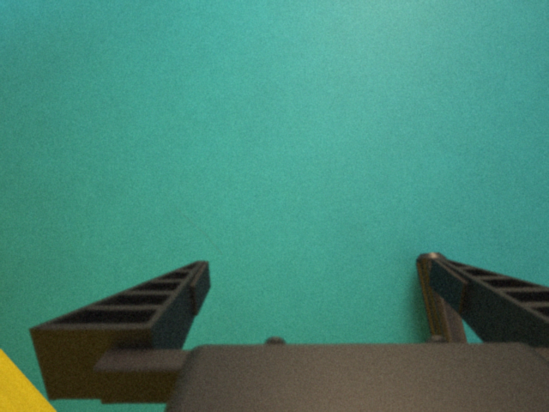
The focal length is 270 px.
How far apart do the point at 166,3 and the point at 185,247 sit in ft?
0.820

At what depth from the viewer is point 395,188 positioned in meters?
0.181

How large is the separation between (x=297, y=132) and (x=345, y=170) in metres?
0.048

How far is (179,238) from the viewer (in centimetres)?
20.7

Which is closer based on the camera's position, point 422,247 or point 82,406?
point 422,247

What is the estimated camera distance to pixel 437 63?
0.195 m

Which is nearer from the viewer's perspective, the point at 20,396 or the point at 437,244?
the point at 437,244

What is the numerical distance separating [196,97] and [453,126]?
202mm

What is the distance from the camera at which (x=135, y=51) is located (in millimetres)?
265

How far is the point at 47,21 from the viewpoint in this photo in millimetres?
307

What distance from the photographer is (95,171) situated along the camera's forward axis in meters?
0.241

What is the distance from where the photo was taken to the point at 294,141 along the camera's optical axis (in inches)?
8.07

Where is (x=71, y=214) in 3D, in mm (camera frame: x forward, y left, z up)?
(235, 179, -7)

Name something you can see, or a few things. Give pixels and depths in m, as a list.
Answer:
- screwdriver (437, 306): 0.146 m

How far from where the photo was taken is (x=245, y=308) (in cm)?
18.4

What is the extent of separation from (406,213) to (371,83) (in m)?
0.101

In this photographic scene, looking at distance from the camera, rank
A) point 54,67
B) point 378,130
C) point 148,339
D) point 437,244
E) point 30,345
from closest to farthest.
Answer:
point 148,339 → point 437,244 → point 378,130 → point 30,345 → point 54,67

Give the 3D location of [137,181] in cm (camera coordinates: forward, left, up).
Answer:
(22.8, 11.7, 2.1)
